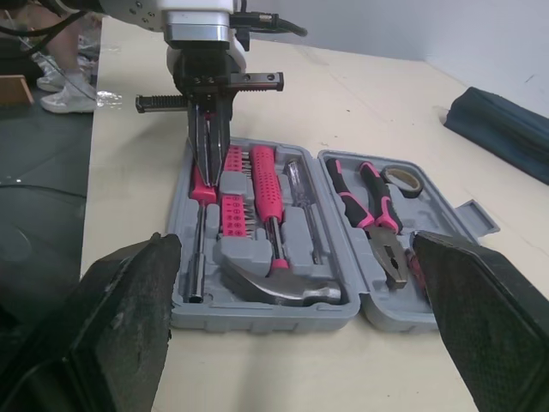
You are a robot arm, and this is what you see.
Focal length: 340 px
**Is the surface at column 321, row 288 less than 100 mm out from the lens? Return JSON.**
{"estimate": false}

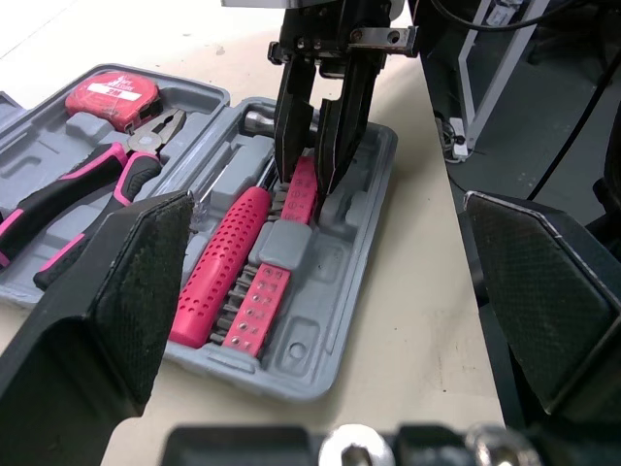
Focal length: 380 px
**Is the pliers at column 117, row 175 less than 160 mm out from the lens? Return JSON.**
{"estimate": false}

